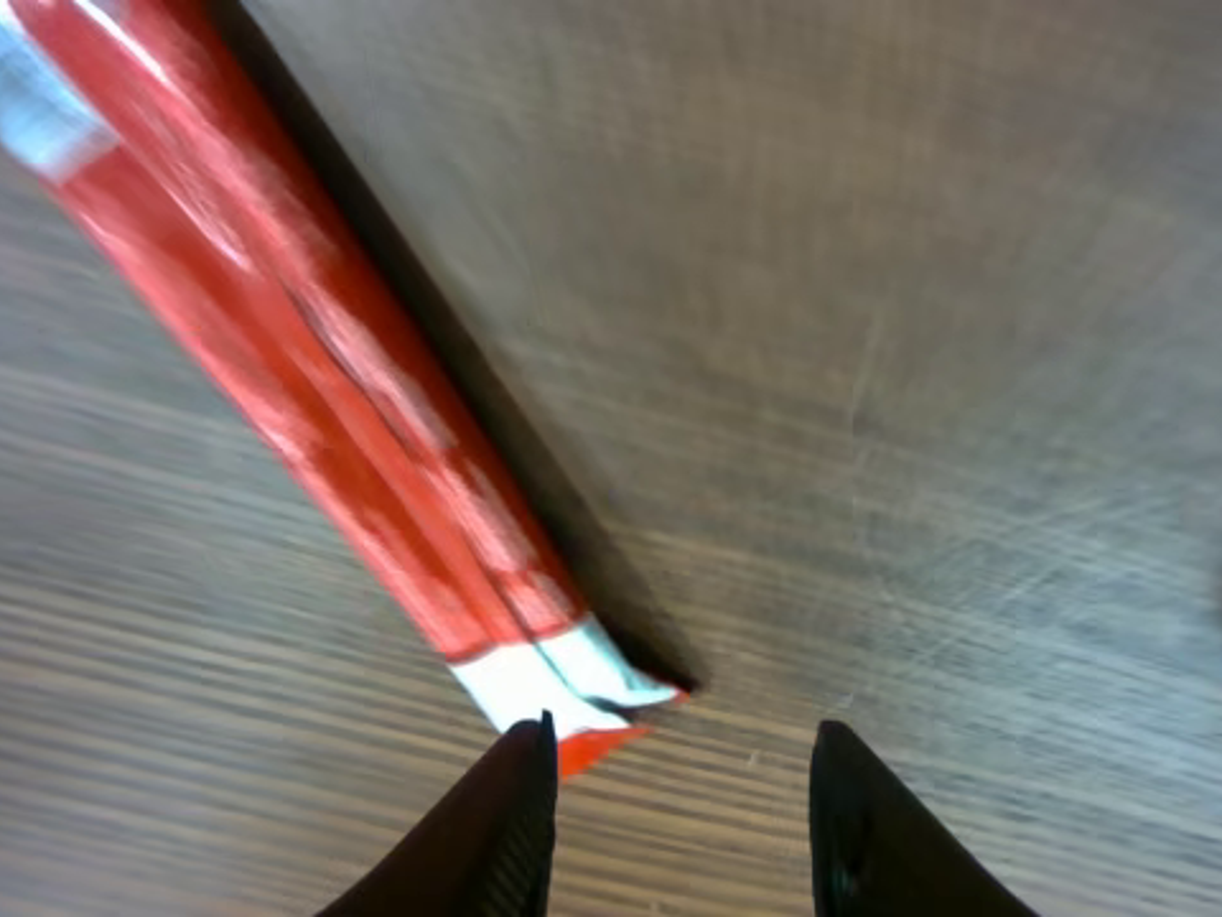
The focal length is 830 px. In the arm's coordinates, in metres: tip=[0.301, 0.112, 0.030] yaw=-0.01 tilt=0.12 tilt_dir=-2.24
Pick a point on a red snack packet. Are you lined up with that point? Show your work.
Red snack packet: pixel (105, 85)
Spot straight below the gripper: (700, 560)
Error right in the image ≈ -0.068 m
Error up in the image ≈ 0.068 m
Image right, in the arm's axes = (cos(yaw), sin(yaw)) = (cos(-0.01), sin(-0.01)) = (1.000, -0.010)
Image up, in the arm's axes = (-sin(yaw), cos(yaw)) = (0.010, 1.000)
Move = error right × image right + error up × image up = -0.068 × (1.000, -0.010) + 0.068 × (0.010, 1.000) = (-0.067, 0.069) m
Target = tip + move = (0.301, 0.112) + (-0.067, 0.069) = (0.234, 0.181) m
Length of the move = √((-0.067)² + 0.069²) = 0.096 m
Lined up (within 0.02 m)? 0.096 ≥ 0.02, so no
